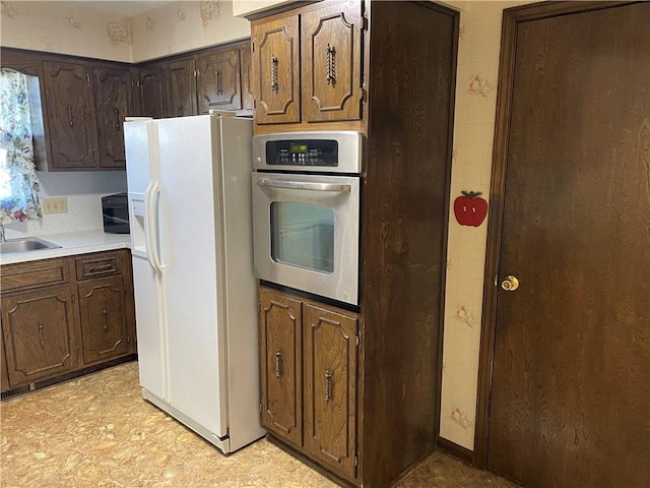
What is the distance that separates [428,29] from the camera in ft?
6.49

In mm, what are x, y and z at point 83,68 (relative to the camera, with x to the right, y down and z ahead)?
(-1636, -1189, 3299)

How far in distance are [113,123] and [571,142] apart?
2973mm

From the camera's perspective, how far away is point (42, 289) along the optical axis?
2.95m

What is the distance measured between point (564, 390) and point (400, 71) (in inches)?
57.2

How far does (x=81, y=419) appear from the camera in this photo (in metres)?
2.74

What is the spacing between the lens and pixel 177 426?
2.67 metres

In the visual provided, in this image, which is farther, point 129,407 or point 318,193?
point 129,407

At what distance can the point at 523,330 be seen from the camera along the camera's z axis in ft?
6.88

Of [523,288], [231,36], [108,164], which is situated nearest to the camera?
[523,288]

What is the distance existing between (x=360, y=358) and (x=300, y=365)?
1.24 feet

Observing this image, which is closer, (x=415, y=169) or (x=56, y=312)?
(x=415, y=169)

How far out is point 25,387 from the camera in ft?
9.87

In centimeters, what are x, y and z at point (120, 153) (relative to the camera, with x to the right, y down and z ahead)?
(-149, -66, 354)

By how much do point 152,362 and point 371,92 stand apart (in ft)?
6.49

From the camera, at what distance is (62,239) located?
3.37 meters

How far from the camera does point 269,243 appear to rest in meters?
2.23

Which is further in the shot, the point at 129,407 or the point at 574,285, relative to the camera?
the point at 129,407

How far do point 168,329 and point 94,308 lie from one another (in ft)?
2.87

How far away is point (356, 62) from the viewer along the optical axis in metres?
1.79

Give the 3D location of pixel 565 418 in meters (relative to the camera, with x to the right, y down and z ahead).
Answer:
(0.99, 0.72, 2.01)

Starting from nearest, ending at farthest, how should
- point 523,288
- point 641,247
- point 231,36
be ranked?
1. point 641,247
2. point 523,288
3. point 231,36

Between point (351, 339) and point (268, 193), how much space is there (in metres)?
0.74
